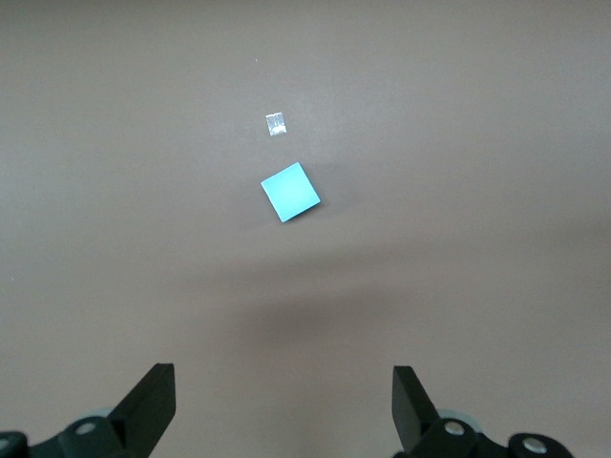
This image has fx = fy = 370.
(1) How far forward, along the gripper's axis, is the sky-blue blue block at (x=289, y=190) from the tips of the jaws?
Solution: Approximately 36.4 centimetres.
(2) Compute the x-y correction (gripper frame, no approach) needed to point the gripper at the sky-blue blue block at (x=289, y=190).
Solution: 1.7 centimetres to the left, then 9.1 centimetres up.
